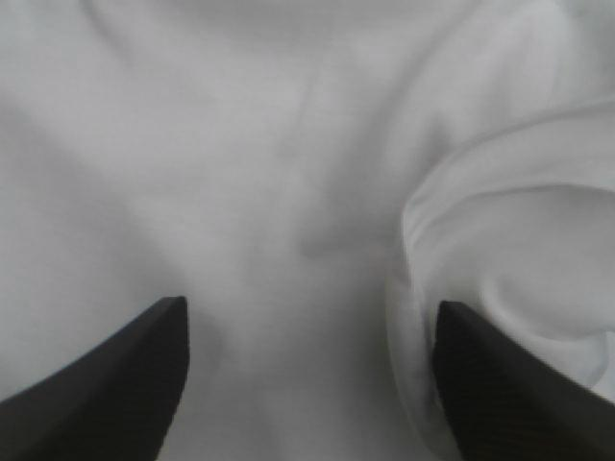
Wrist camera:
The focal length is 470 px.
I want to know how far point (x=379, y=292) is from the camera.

16.1 cm.

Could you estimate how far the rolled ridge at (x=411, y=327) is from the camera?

13.9 cm.

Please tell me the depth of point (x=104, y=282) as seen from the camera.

17.1 cm.

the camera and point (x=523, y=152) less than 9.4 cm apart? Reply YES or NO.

NO.

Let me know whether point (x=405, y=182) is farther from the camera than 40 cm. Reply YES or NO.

NO.

